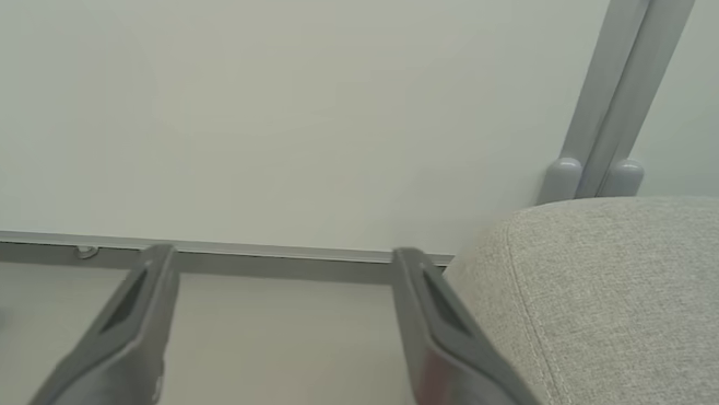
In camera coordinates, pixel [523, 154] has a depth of 688 mm.
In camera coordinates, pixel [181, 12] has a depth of 564 mm.
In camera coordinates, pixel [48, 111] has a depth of 616 mm.
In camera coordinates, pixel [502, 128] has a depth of 666 mm.
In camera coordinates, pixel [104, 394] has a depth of 71 mm.
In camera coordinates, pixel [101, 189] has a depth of 687 mm.
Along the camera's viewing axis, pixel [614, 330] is 307 mm out.
